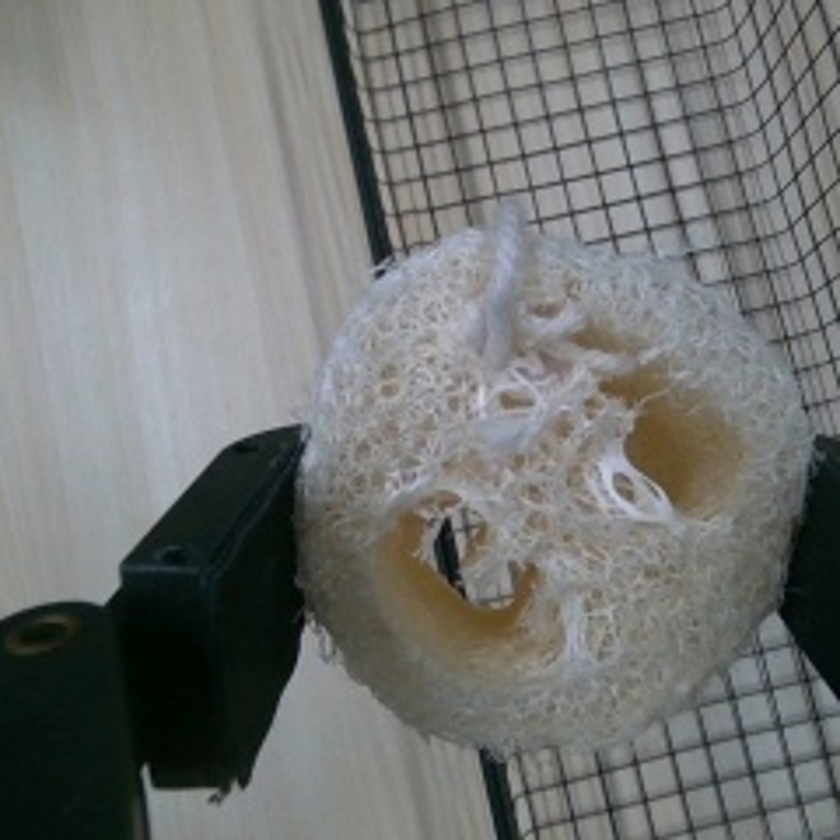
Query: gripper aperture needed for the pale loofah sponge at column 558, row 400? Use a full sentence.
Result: The estimated width of the pale loofah sponge at column 558, row 400 is 4.8 cm.
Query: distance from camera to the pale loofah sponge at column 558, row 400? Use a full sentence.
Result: The pale loofah sponge at column 558, row 400 is at a depth of 7.0 cm.
